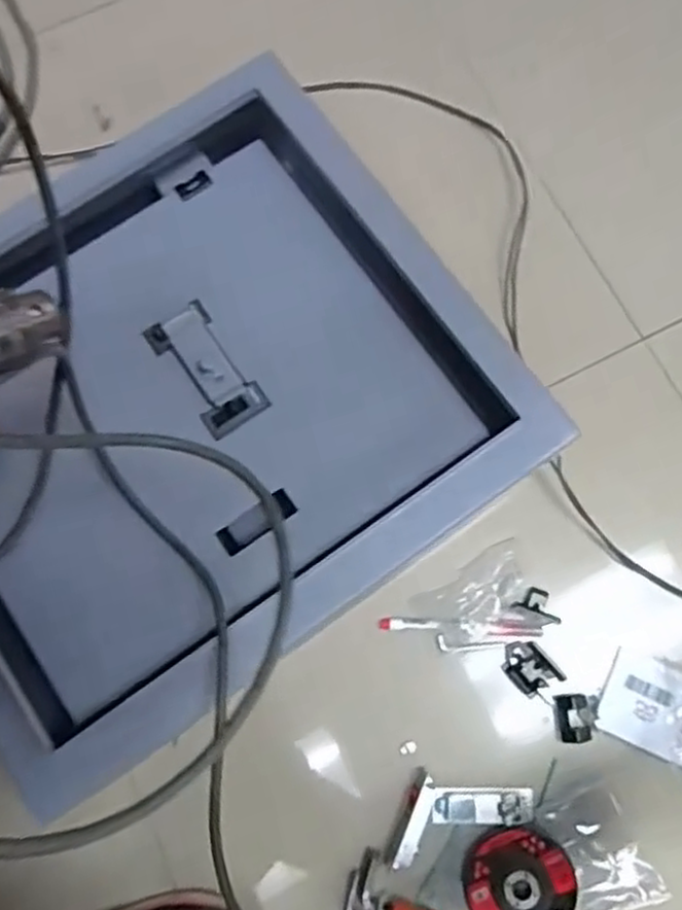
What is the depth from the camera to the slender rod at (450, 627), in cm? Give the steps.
Edge pixels: (377, 623), (542, 631)
Actual size parallel to the image plane ≈ 14.4 cm
Apparent size = √((542 - 377)² + (631 - 623)²) = 165 px
Focal length ≈ 740 px
Distance = focal length × actual size / apparent size = 740 × 14.4 / 165 = 64.6 cm
